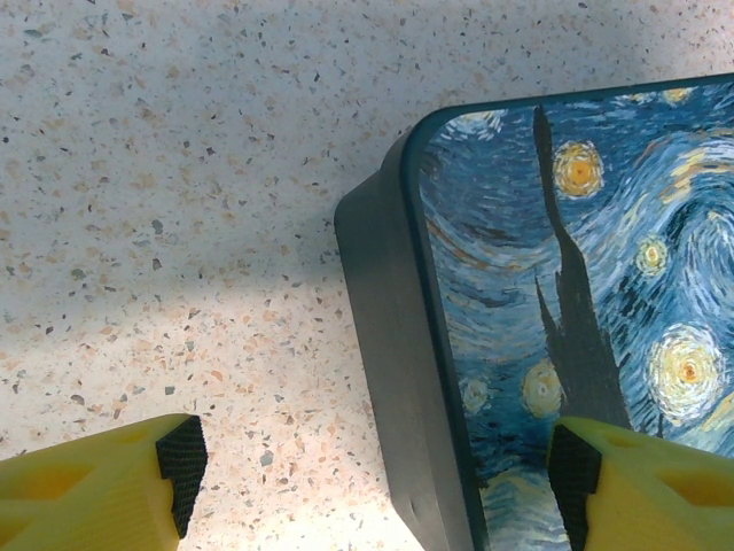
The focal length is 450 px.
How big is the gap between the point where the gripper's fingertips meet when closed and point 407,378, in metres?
0.019

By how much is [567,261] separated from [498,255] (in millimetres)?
17

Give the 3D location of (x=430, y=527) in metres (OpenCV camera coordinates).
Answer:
(0.016, 0.063, 0.111)

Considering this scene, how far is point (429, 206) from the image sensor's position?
8.5cm

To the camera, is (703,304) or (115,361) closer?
(703,304)

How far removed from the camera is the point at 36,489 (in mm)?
68

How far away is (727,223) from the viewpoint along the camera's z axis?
10.7 centimetres

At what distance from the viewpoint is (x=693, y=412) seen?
0.339ft

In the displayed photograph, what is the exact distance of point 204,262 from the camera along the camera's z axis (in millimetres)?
145

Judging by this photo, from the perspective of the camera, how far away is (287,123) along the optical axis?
153 millimetres

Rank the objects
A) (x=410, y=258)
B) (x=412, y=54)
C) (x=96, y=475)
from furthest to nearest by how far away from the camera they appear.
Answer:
1. (x=412, y=54)
2. (x=410, y=258)
3. (x=96, y=475)

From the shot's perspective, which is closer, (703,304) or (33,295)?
(703,304)

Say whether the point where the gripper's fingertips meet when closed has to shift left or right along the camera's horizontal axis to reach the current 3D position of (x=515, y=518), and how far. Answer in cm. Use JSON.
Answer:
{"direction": "right", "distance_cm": 2.9}

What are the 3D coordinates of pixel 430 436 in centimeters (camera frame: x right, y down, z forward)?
(1.4, 3.5, 9.8)

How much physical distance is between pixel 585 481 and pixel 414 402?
0.127ft

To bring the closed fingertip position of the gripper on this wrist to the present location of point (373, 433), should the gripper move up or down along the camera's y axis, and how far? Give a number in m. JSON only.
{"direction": "down", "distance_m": 0.022}

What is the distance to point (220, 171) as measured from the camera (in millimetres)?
147

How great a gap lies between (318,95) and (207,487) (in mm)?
137

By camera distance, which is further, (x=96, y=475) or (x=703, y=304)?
(x=703, y=304)

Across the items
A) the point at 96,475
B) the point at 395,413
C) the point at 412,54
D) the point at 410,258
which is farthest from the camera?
the point at 412,54

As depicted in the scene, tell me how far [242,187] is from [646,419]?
131 millimetres

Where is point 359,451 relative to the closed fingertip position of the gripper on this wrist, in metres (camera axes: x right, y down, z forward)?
(-0.004, 0.028, 0.065)

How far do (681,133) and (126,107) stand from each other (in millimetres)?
155

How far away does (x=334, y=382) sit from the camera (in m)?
0.156

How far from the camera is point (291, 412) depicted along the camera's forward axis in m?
0.152

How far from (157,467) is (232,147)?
104mm

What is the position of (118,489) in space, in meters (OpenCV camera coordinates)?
(-0.037, 0.032, 0.065)
